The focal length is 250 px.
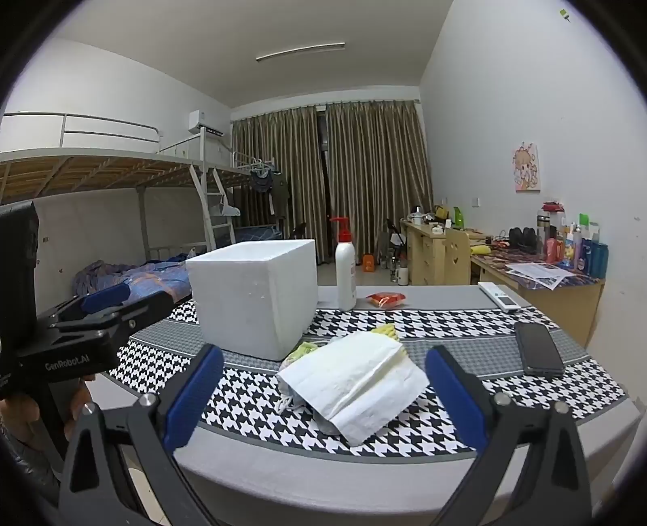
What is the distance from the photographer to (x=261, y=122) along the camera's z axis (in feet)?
11.909

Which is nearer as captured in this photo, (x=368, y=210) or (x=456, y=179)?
(x=456, y=179)

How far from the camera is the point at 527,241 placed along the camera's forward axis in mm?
1004

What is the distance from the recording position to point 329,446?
20.6 cm

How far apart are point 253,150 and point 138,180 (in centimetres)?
245.1

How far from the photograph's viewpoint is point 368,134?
3416mm

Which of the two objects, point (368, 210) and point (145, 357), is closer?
point (145, 357)

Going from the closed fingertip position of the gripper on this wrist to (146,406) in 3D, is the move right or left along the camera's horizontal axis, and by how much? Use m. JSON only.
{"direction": "left", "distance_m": 0.061}

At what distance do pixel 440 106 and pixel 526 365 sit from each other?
3.334m

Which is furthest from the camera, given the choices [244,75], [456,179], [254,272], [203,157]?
[244,75]

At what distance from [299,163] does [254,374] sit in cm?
393.5

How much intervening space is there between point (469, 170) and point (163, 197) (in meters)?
3.434

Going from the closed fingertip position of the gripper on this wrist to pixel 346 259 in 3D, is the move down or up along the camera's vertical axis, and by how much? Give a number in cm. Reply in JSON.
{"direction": "up", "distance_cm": 6.9}

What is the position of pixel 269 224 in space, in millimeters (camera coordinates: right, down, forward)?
(-907, -867, 4053)

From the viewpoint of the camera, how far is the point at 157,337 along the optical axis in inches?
16.75

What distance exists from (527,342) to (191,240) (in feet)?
11.591

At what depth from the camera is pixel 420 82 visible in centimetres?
286.1

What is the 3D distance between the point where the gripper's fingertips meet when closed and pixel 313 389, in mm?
129

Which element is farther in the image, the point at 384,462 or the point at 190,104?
the point at 190,104

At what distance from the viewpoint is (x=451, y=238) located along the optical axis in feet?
3.992

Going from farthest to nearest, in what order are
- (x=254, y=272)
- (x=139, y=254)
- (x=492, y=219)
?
(x=139, y=254) → (x=492, y=219) → (x=254, y=272)

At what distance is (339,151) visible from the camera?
141.09 inches

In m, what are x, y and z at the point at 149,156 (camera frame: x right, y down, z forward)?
(-1.208, -0.827, 1.259)

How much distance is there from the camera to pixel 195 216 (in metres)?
3.100

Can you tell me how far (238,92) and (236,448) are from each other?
4503mm

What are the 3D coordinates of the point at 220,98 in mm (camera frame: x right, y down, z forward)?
(-1754, -3030, 3157)

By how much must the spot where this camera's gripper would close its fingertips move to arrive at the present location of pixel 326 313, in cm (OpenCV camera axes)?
(0.5, 4.4, 39.7)
